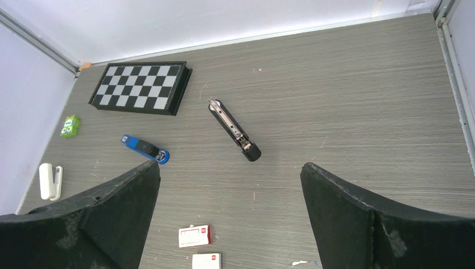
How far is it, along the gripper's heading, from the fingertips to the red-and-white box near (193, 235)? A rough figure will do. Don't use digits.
Eighty-three millimetres.
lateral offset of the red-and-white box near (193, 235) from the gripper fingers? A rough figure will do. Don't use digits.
Left by eighty-one millimetres.
